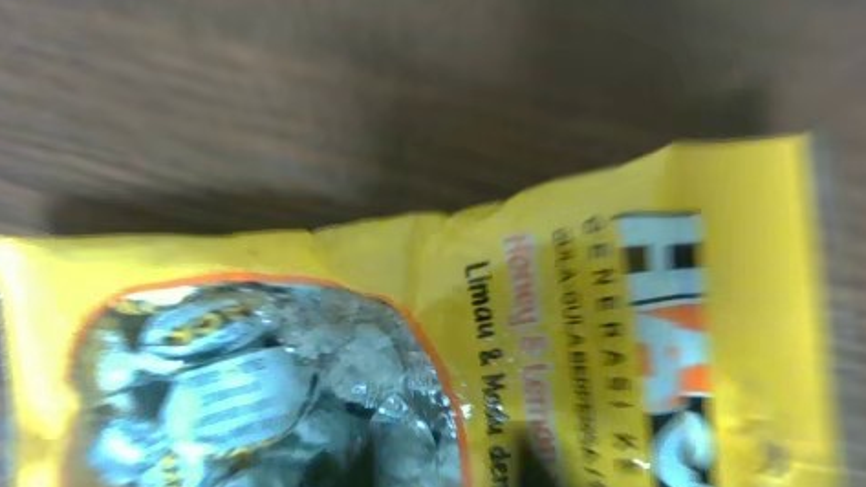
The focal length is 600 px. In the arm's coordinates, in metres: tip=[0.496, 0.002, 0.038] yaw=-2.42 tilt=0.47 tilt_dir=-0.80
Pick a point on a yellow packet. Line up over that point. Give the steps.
Yellow packet: pixel (606, 299)
Where the gripper would land: (436, 452)
Gap right in the picture ≈ 0.026 m
Gap up in the picture ≈ 0.025 m
Picture right, in the arm's axes = (cos(yaw), sin(yaw)) = (cos(-2.42), sin(-2.42)) = (-0.751, -0.661)
Picture up, in the arm's axes = (-sin(yaw), cos(yaw)) = (0.661, -0.751)
Move = gap right × picture right + gap up × picture up = 0.026 × (-0.751, -0.661) + 0.025 × (0.661, -0.751) = (-0.003, -0.036) m
New position = tip + move = (0.496, 0.002) + (-0.003, -0.036) = (0.493, -0.034) m
Length of the move = √((-0.003)² + (-0.036)²) = 0.036 m
Lined up before moving (within 0.02 m)? 0.036 ≥ 0.02, so no
